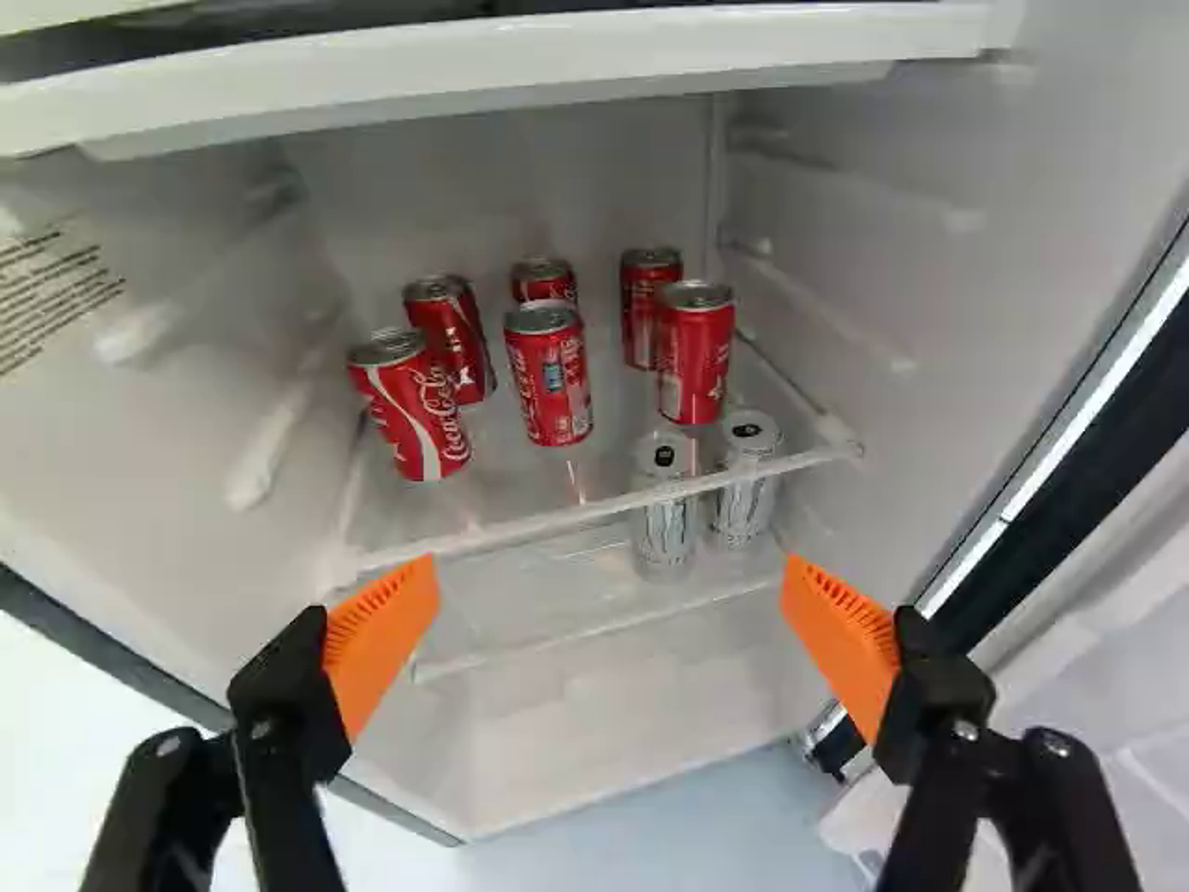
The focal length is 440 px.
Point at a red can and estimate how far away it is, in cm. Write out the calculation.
Pixel: (394, 370)
Endpoints: (378, 335), (448, 472)
Span in the image = √((448 - 378)² + (472 - 335)²) = 154 px
Actual span ≈ 10.6 cm
Distance = focal length × actual span / span in the image = 440 × 10.6 / 154 = 30.3 cm
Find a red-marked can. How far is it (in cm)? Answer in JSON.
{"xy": [543, 333], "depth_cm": 29.8}
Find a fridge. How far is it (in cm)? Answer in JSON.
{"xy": [931, 194], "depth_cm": 24.0}
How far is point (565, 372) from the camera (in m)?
0.319
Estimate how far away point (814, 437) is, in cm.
36.7
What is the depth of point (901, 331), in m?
0.281
